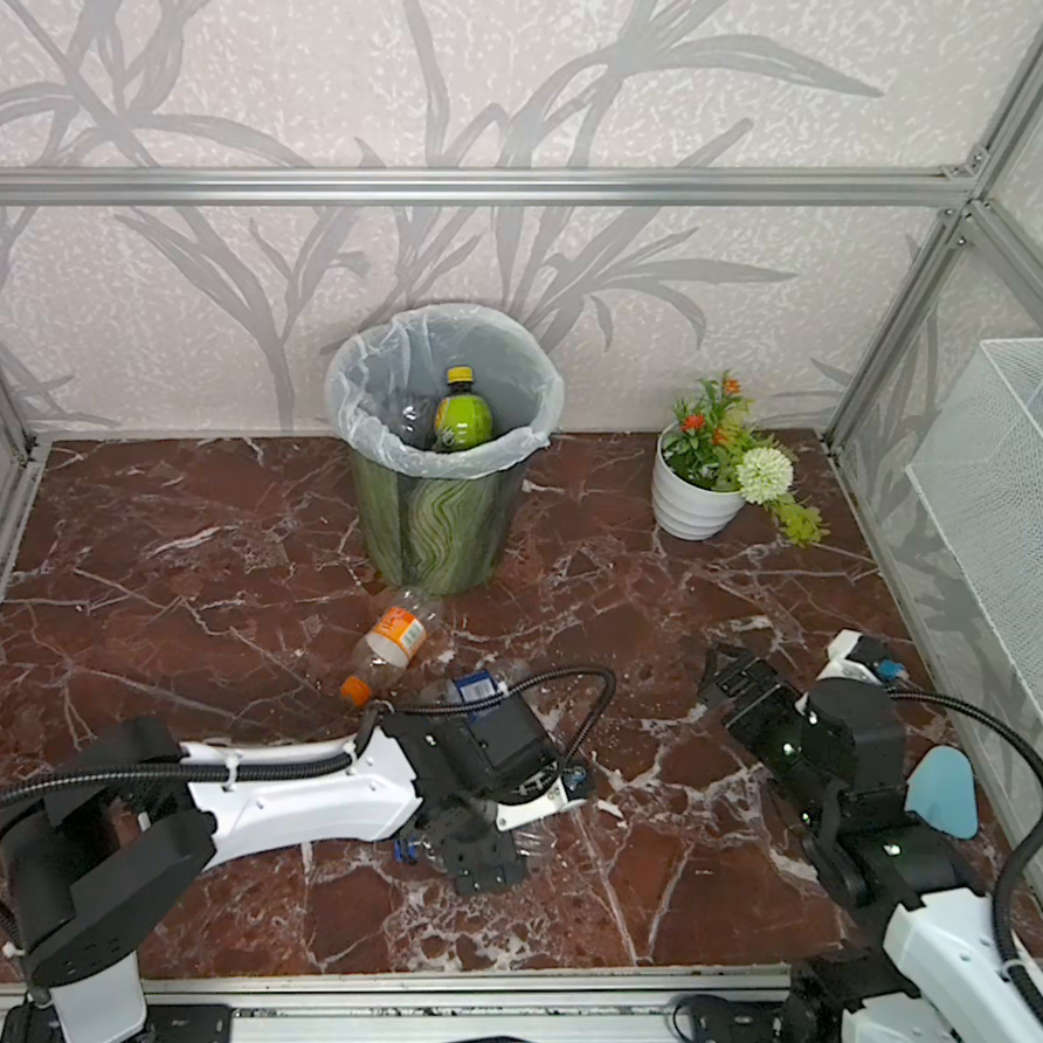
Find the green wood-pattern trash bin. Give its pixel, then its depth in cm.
(434, 538), 96.2 cm
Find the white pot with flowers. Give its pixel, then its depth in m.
(713, 458), 1.029 m
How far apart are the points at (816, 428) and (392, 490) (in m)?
0.711
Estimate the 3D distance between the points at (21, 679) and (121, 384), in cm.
43.3
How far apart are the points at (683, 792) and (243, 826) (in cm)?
58.8
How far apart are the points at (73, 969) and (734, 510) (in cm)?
89.5
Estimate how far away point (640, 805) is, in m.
0.895
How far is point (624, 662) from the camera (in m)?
1.005
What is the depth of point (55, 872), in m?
0.467
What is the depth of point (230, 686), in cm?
98.5
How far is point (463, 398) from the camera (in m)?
1.015
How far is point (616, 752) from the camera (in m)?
0.935
